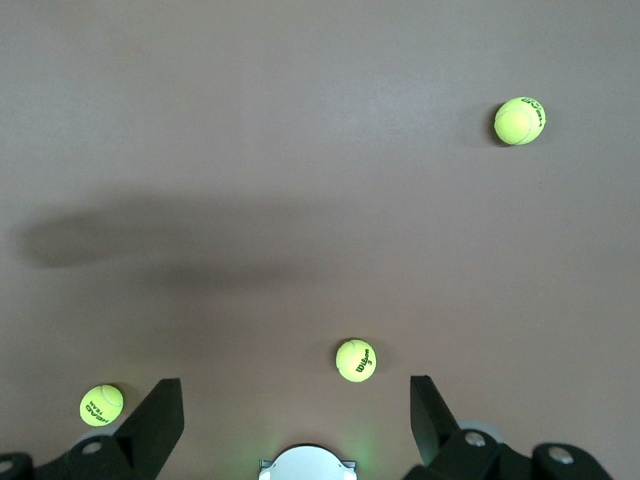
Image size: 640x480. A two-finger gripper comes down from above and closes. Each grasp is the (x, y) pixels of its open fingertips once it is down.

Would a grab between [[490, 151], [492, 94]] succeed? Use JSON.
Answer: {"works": false, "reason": "slips"}

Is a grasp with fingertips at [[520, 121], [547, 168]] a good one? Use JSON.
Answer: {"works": false, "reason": "finger_hits_object"}

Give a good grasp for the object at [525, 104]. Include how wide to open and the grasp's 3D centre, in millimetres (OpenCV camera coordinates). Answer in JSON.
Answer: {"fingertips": [[516, 91], [517, 150]], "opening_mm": 85, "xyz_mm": [286, -176, 564]}

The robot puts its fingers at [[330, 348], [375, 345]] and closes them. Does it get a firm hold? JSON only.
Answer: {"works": false, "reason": "slips"}

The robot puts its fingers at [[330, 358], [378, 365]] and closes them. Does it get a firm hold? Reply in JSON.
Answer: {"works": true}

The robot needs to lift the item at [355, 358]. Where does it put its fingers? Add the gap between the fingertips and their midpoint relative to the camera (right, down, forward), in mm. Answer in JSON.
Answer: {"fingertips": [[330, 360], [379, 355]], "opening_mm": 85, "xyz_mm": [57, 200, 664]}

